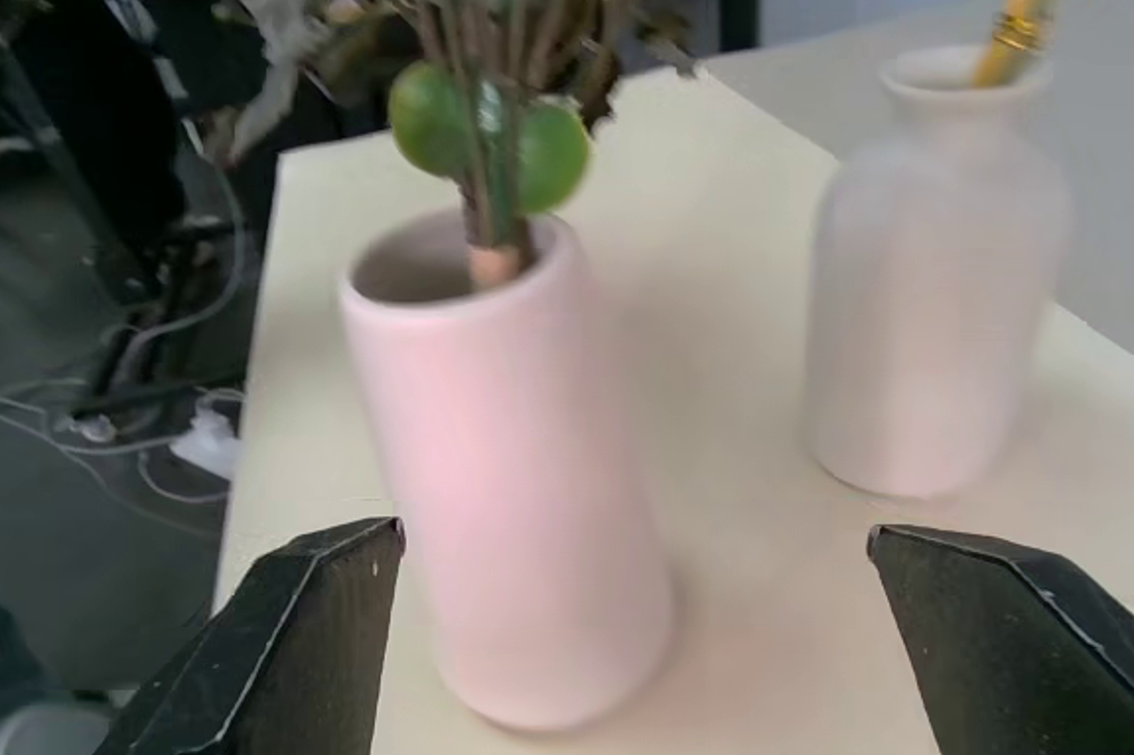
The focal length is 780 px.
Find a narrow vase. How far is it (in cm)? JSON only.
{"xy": [931, 292], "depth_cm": 23.7}
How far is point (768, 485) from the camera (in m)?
0.294
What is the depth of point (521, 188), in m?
0.176
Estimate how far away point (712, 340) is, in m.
0.370
